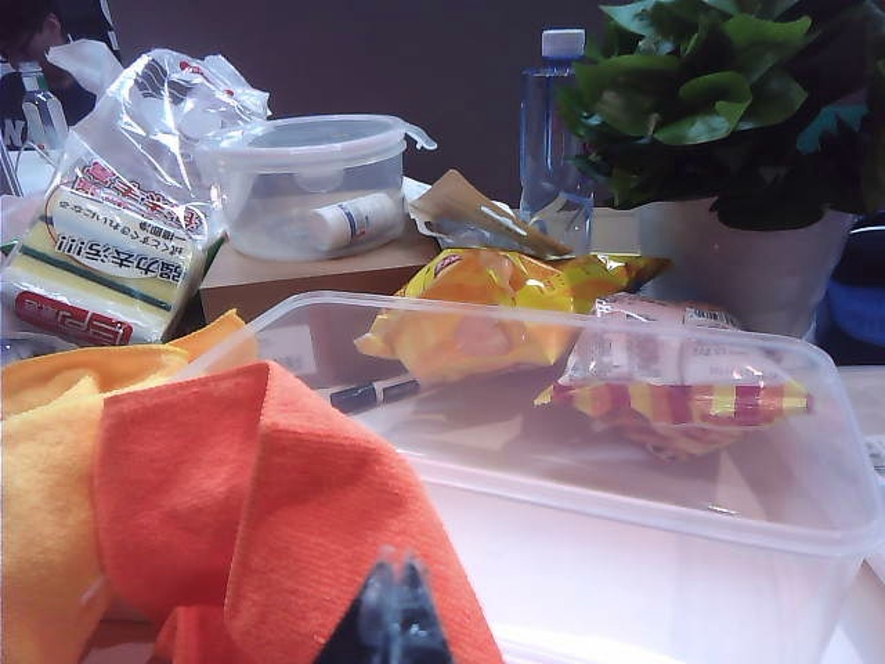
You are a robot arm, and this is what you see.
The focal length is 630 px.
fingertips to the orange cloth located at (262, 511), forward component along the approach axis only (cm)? 6.0 cm
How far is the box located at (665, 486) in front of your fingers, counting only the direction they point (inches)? 7.7 in
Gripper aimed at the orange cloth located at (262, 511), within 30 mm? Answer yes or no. no
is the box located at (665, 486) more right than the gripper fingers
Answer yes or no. yes
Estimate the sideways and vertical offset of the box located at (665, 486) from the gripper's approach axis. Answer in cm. 12.5 cm to the right, 17.7 cm down
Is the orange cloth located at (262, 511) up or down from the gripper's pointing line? down
